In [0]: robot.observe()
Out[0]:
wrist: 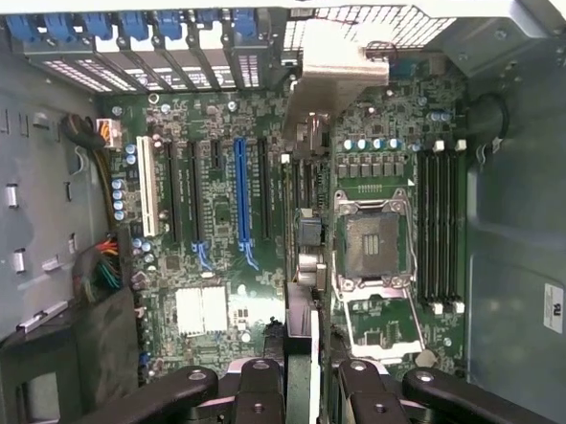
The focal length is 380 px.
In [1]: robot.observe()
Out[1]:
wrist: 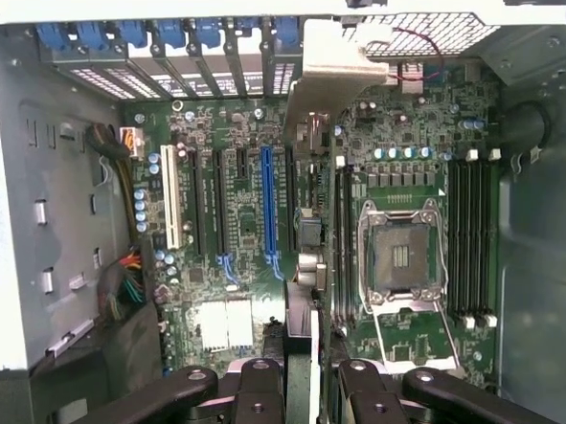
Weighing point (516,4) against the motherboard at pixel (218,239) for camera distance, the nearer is point (516,4).
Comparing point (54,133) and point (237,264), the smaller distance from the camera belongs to point (54,133).
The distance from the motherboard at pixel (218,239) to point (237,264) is 2.9cm.
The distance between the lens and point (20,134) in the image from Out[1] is 19.1cm.
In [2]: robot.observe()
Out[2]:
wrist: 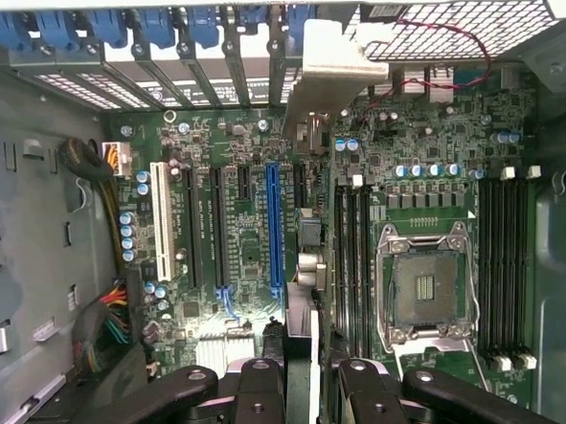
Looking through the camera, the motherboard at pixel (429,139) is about 28.7cm away.
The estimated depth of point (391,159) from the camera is 28.7cm.
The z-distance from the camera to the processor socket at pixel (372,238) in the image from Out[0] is 34.7cm.
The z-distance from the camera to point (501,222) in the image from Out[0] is 29.9cm.
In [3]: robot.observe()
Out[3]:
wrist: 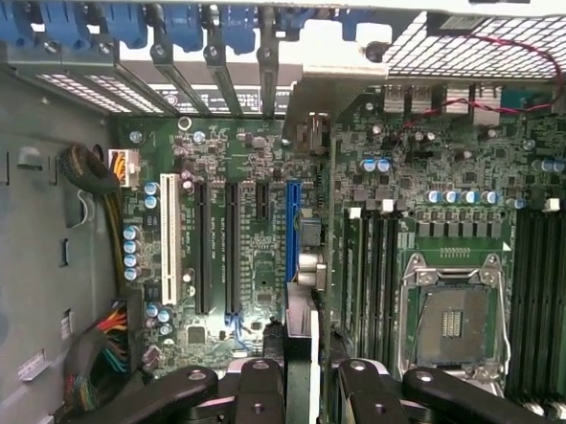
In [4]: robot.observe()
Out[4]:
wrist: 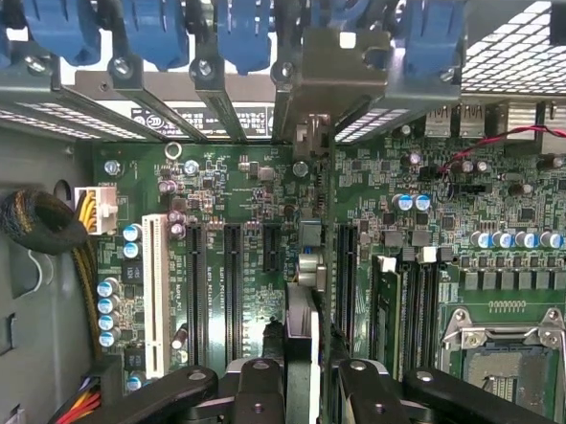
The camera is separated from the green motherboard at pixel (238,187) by 20.4cm.
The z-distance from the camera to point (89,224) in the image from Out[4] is 17.4cm.
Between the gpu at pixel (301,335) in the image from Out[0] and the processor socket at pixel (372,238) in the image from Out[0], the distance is 23.3cm.
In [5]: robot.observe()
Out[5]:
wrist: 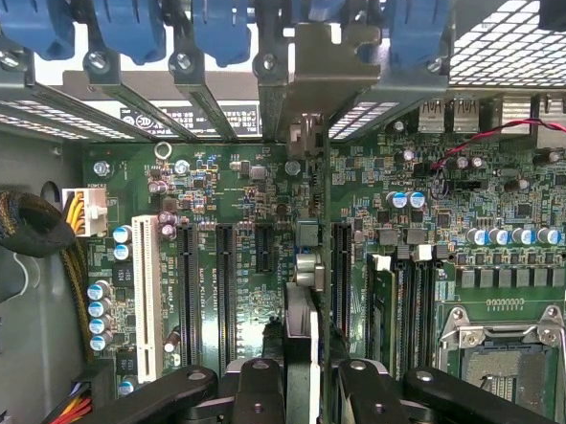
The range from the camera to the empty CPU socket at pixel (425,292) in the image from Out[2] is 29.3cm.
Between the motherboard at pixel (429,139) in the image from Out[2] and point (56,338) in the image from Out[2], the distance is 28.0cm.
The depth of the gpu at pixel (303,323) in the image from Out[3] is 13.2cm.
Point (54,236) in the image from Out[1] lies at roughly 21.6cm from the camera.
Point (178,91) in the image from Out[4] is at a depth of 10.2cm.
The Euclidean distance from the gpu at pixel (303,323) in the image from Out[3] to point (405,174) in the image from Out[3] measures 16.4cm.
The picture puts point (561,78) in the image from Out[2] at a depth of 22.6cm.
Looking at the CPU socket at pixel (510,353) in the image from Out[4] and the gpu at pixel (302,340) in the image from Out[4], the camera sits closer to the gpu.
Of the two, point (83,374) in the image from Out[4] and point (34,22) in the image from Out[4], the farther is point (83,374) in the image from Out[4].
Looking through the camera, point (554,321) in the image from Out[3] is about 26.8cm away.
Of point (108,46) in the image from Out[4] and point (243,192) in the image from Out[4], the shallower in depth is point (108,46) in the image from Out[4].
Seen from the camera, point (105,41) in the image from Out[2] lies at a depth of 16.1cm.
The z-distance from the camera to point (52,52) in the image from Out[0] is 22.1cm.
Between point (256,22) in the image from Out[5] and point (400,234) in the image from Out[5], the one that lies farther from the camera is point (400,234) in the image from Out[5].
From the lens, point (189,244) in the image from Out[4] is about 20.1cm away.
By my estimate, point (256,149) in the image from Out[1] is 32.4cm from the camera.
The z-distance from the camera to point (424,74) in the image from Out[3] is 21.8cm.
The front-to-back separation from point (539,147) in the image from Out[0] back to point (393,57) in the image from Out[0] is 6.8cm.
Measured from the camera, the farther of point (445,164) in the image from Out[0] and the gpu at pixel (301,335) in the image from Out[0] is point (445,164) in the image from Out[0].
